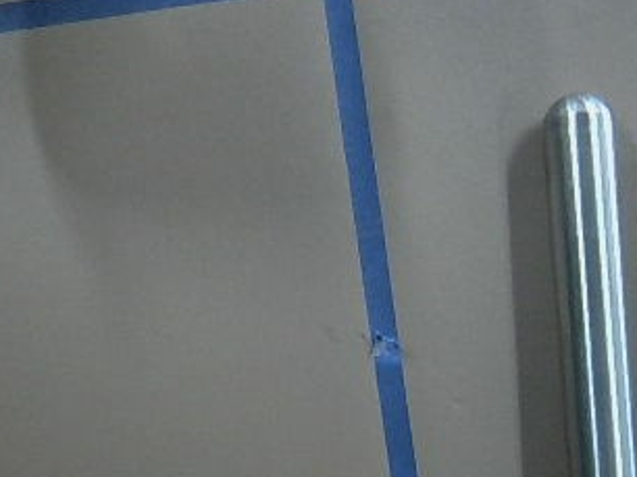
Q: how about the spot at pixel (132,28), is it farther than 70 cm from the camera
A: no
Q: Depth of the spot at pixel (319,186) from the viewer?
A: 34.8 cm
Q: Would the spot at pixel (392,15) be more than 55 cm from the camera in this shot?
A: no
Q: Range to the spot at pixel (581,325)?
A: 33.6 cm
